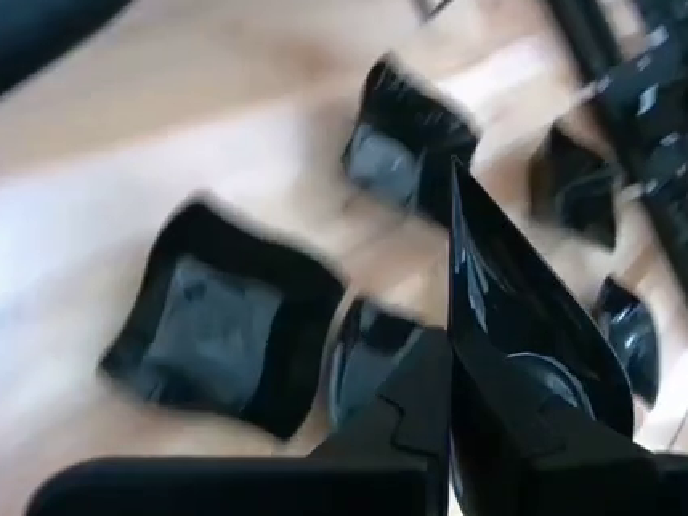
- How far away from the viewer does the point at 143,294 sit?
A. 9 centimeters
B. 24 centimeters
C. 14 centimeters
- B.
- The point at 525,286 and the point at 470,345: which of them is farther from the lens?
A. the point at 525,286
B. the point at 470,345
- A.
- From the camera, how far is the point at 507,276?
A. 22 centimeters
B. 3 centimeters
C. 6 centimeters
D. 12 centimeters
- D.
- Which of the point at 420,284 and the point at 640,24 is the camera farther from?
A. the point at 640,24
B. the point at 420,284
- A.
